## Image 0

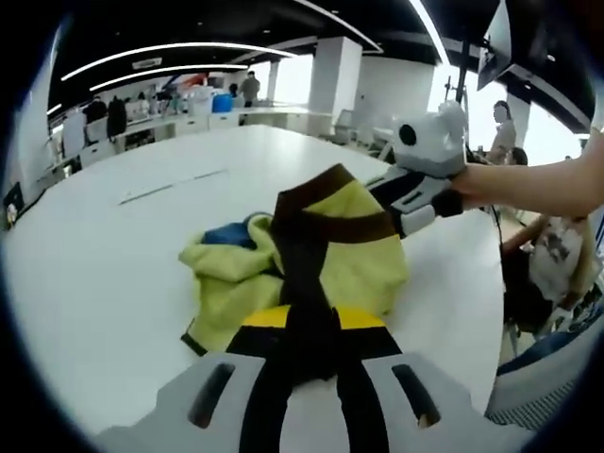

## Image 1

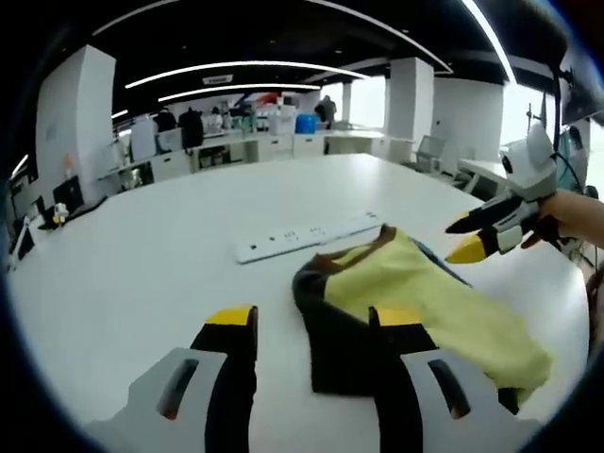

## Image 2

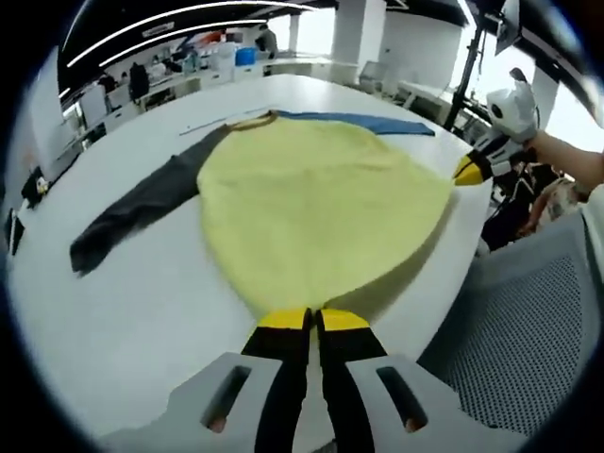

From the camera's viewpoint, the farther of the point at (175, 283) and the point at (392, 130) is the point at (392, 130).
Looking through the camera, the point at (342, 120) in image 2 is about 42.8 cm away.
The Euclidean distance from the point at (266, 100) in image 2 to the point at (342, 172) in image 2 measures 44.9 cm.
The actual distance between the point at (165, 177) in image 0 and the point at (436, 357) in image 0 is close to 54.8 cm.
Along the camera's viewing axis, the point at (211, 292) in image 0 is 13.7 cm out.
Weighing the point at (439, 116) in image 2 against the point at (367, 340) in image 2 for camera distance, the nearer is the point at (367, 340) in image 2.
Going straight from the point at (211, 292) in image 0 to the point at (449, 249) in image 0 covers 32.5 cm.
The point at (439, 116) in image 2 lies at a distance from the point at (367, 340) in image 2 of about 288.1 cm.
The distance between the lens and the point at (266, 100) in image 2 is 53.5 cm.
